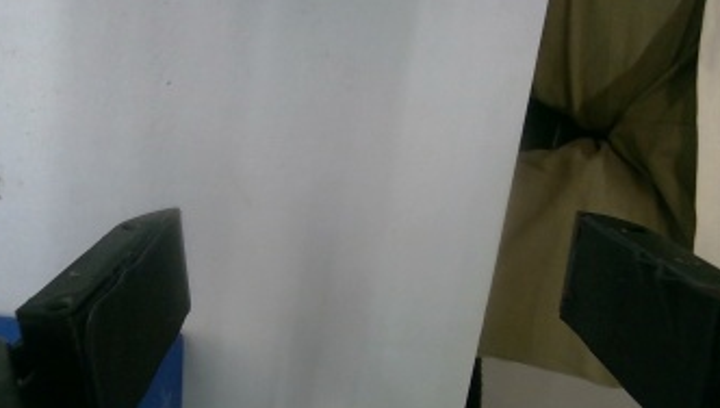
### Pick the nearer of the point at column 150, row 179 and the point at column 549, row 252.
the point at column 150, row 179

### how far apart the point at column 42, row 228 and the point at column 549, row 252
285 mm

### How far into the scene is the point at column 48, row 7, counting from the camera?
181 mm

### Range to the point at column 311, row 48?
194 mm

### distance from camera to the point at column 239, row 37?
190 mm

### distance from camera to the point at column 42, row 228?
194 mm

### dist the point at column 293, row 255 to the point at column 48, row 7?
143 mm

